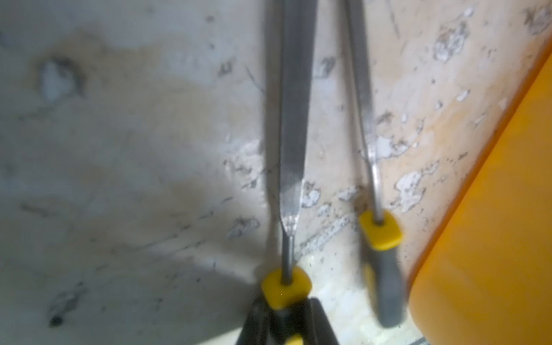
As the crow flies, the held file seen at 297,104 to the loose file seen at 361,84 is 2 centimetres.
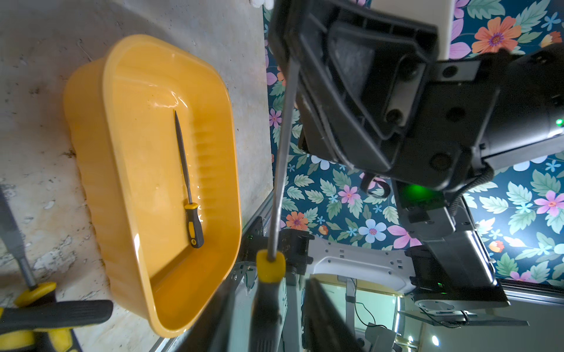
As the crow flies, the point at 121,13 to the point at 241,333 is 27 centimetres.
